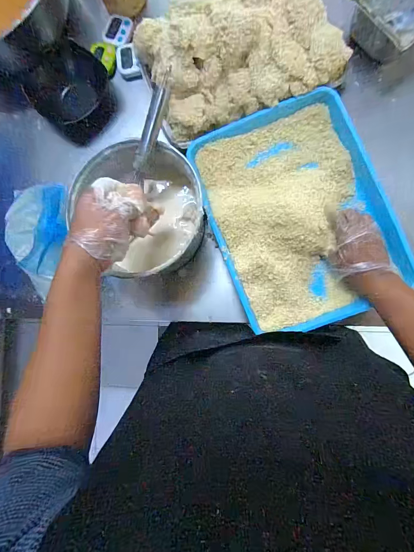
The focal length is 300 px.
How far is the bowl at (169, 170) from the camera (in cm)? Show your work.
Edge pixels: (135, 138), (135, 276)
Actual span ≈ 25.4 cm
Span in pixels = 276 - 138 = 138 px
Depth = focal length × actual span / span in pixels = 300 × 25.4 / 138 = 55.2 cm
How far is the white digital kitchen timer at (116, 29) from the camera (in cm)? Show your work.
Edge pixels: (126, 17), (116, 47)
Actual span ≈ 6.9 cm
Span in pixels = √((126 - 116)² + (47 - 17)²) = 32 px
Depth = focal length × actual span / span in pixels = 300 × 6.9 / 32 = 64.7 cm
